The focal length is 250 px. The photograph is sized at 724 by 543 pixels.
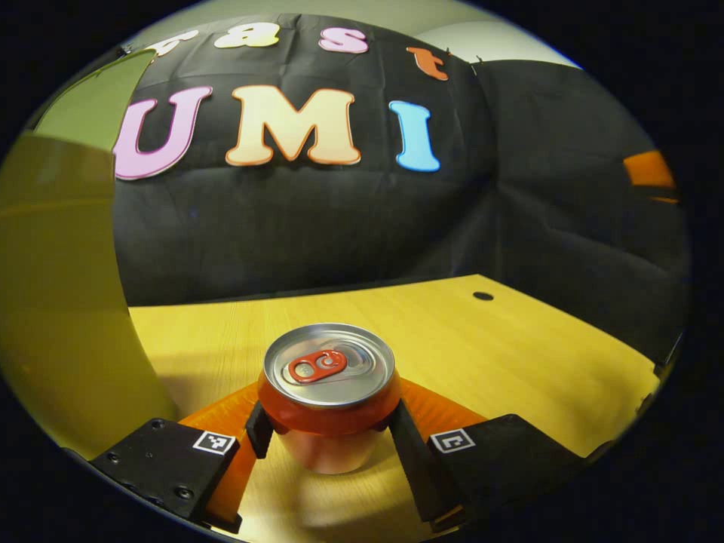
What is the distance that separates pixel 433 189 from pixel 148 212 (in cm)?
76.6

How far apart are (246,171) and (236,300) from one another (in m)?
0.36

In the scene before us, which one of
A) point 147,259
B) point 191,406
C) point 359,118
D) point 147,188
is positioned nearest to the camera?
point 191,406

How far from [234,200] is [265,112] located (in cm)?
27.1

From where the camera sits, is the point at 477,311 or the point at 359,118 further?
the point at 359,118

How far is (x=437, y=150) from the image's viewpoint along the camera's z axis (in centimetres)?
60.2

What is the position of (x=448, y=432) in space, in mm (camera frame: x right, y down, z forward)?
(37, 70, 68)

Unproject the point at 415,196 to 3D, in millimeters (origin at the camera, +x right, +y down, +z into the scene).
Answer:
(156, -238, 630)

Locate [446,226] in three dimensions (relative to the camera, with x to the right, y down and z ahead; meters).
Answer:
(0.266, -0.159, 0.705)

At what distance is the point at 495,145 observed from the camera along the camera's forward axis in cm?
66.2

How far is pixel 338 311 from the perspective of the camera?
1.408 ft

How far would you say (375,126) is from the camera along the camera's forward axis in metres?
0.53

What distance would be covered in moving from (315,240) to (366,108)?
0.45 meters

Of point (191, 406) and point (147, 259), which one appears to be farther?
point (147, 259)

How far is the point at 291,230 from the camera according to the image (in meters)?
0.54

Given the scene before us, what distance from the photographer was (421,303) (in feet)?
1.54

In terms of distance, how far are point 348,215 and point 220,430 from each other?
0.57 m

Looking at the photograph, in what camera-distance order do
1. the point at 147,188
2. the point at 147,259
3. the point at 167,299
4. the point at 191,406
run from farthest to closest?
1. the point at 167,299
2. the point at 147,259
3. the point at 147,188
4. the point at 191,406

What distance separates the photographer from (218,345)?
287 mm

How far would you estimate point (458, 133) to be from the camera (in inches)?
23.85

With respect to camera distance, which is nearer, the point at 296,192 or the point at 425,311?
the point at 425,311

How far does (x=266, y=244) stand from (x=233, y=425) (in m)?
0.51

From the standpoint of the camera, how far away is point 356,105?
0.50 m
